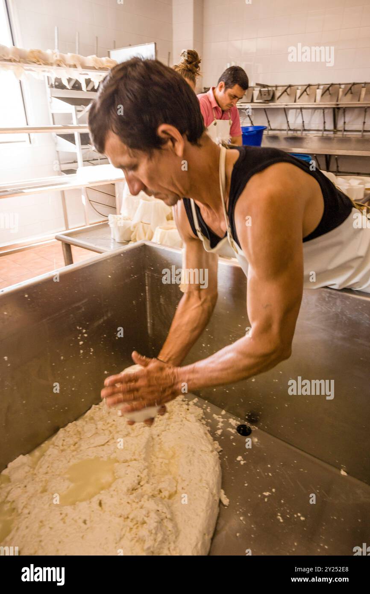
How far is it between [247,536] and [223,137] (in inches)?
95.4

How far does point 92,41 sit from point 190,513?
4653 millimetres

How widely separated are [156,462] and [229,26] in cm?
511

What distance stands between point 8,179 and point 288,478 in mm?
3803

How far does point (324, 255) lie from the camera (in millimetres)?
1037

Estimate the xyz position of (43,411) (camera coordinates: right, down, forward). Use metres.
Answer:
(-0.50, 0.41, 1.26)

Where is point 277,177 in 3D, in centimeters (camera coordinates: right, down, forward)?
(19, -25, 74)

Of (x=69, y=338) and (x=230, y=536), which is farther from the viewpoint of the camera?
(x=69, y=338)

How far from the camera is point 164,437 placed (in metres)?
1.27

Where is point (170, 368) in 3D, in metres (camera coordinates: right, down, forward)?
(-0.04, 0.18, 0.90)

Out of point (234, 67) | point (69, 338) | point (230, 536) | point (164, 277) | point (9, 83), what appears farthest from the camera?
point (9, 83)

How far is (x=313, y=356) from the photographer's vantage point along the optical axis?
3.97 feet

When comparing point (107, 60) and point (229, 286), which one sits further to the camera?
point (107, 60)

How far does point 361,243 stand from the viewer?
1.03 meters

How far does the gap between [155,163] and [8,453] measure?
1.03 m

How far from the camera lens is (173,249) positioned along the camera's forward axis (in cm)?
151

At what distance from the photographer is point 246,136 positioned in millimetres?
3168

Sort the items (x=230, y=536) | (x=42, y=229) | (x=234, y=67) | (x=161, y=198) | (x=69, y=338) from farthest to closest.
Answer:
(x=42, y=229), (x=234, y=67), (x=69, y=338), (x=230, y=536), (x=161, y=198)

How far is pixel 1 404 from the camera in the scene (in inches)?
43.4

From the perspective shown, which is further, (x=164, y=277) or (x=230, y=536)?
(x=164, y=277)

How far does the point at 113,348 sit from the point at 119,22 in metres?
4.32

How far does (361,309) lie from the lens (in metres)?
1.07

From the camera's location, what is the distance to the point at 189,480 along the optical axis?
1125 mm
